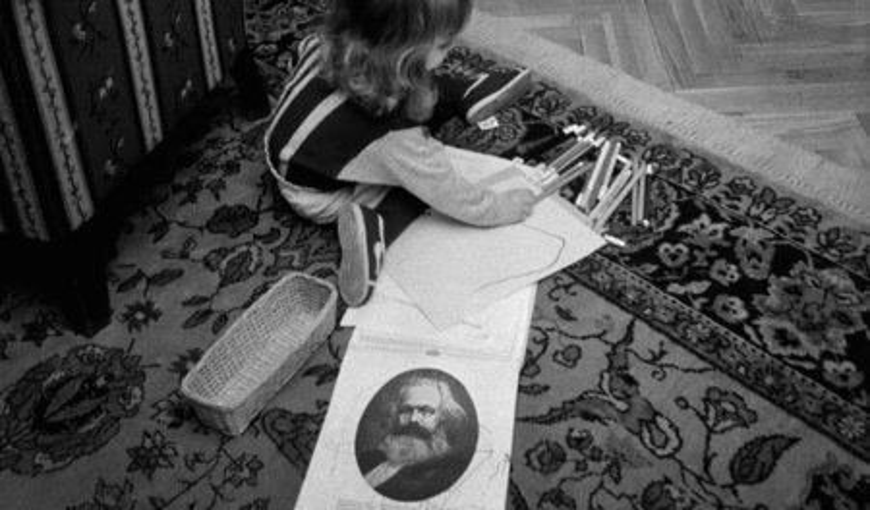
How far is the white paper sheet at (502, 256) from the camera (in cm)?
102.2
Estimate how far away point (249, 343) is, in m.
0.90
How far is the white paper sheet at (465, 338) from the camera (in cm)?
94.5
